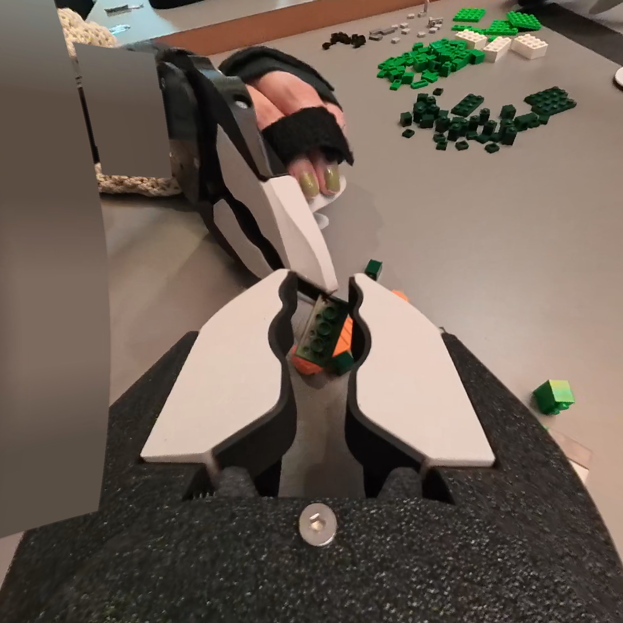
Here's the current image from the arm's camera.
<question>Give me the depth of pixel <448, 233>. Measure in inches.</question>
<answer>About 8.4 inches.</answer>
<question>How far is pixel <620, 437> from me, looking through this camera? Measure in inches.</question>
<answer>Its depth is about 5.5 inches.</answer>
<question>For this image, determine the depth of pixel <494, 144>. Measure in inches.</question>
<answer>About 9.8 inches from the camera.</answer>
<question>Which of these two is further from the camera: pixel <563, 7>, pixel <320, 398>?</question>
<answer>Pixel <563, 7> sits farther back.</answer>
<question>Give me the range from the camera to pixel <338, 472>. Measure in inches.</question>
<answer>5.8 inches or so.</answer>
